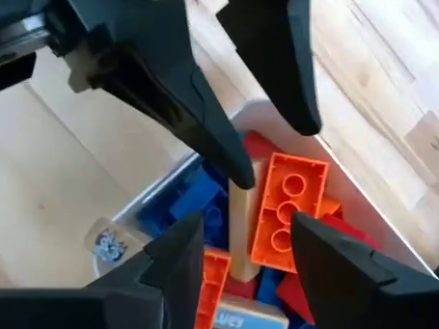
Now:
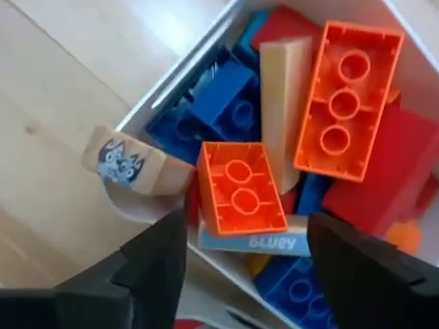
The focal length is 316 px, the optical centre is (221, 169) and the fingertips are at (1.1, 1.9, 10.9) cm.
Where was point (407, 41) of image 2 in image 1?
[334, 169]
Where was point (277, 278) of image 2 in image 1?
out of view
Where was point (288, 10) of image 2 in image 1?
[257, 134]
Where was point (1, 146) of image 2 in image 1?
[13, 217]
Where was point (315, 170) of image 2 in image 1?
[267, 264]
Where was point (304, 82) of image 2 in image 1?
[260, 194]
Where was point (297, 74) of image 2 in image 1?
[256, 188]
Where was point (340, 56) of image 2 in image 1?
[284, 176]
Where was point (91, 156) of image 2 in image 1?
[90, 240]
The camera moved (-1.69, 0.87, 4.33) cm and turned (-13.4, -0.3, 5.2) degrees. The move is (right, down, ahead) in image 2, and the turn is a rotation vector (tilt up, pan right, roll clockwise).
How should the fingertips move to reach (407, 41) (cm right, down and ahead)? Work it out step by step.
Match in image 1: (334, 169)
Lens distortion: small
Corrected for the turn = (334, 169) rotated by (13.4, 0.3, -5.2) degrees = (336, 83)
Shift in x = 336 - 407 = -71 px
Pixels from centre = 336 - 221 = 115 px
Depth = (focal length × move right - pixels from centre × move ahead) / shift = (316 × (-1.69) - 115 × 4.33) / (-71) = (-534.04 - 497.95) / (-71) = -1031.99 / (-71) = 14.5 cm
Right of the camera ≈ 8.7 cm
Down from the camera ≈ -5.9 cm
Offset = (right, down, depth) - fingertips = (8.7, -5.9, 14.5) - (1.1, 1.9, 10.9) = (7.6, -7.8, 3.6) cm
Between the fingers? no
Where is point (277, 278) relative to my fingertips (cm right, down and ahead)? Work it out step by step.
Match in image 1: out of view, so can't triangulate
Depth by eye ≈ 15.3 cm
Right of the camera = (x - centre x) × depth / focal length = (277 - 221) × 15.3 / 316 = 2.7 cm
Down from the camera = (y - centre y) × depth / focal length = (278 - 169) × 15.3 / 316 = 5.3 cm
Offset = (right, down, depth) - fingertips = (2.7, 5.3, 15.3) - (1.1, 1.9, 10.9) = (1.6, 3.4, 4.4) cm
Between the fingers? no
